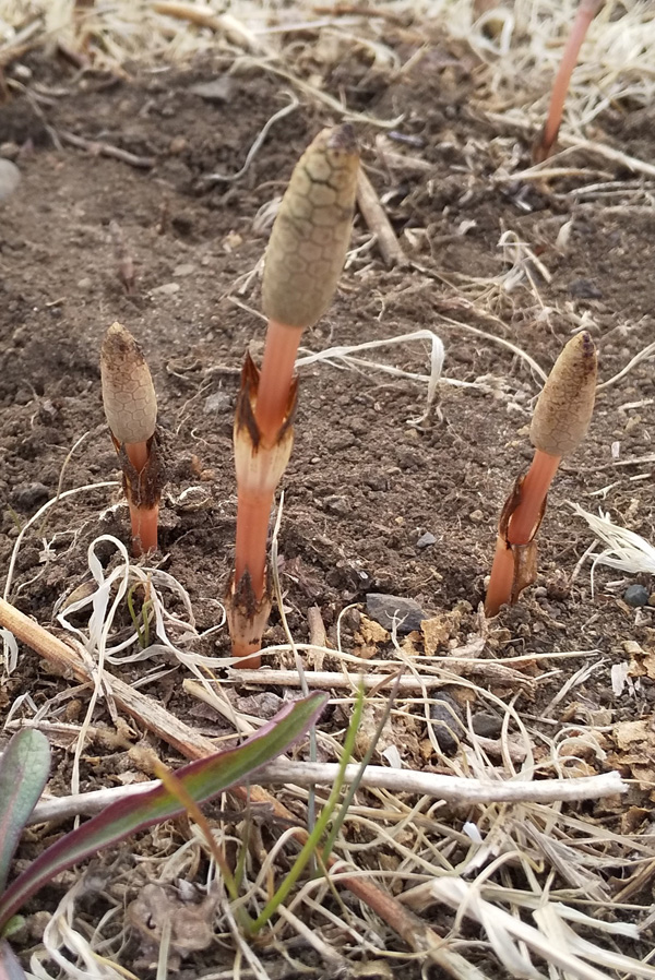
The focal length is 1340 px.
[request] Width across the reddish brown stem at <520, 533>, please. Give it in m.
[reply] 0.008 m
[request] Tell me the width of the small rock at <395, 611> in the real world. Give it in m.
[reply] 0.008 m
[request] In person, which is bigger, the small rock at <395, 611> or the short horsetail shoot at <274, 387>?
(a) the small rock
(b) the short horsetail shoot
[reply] (b)
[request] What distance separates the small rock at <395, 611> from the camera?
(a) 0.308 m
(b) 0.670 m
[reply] (a)
